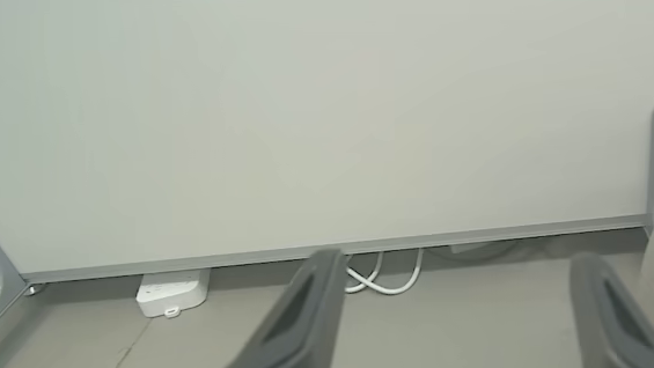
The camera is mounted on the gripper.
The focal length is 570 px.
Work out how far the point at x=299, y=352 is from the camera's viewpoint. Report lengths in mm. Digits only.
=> 81
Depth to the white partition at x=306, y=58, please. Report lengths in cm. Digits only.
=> 67
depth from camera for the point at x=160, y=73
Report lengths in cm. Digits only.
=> 72
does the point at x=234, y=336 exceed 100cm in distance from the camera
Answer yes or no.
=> No
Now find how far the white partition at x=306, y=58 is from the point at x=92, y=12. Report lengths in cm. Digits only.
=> 23
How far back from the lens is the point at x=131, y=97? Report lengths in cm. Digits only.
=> 75
